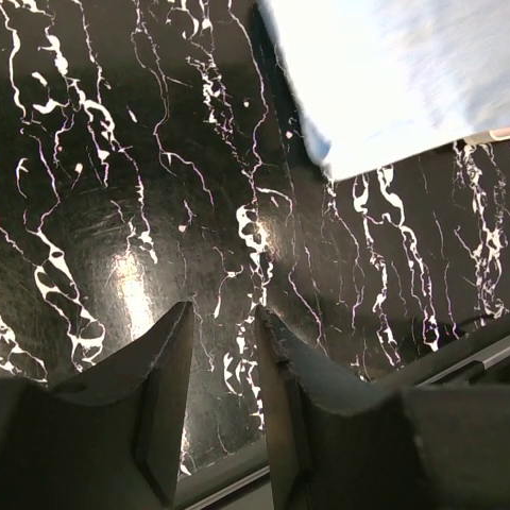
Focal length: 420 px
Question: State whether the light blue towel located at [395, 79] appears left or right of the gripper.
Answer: My answer: right.

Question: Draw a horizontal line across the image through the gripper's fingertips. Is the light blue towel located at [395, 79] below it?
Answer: No.

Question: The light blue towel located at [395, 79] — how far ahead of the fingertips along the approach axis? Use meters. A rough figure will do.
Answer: It's 0.30 m.

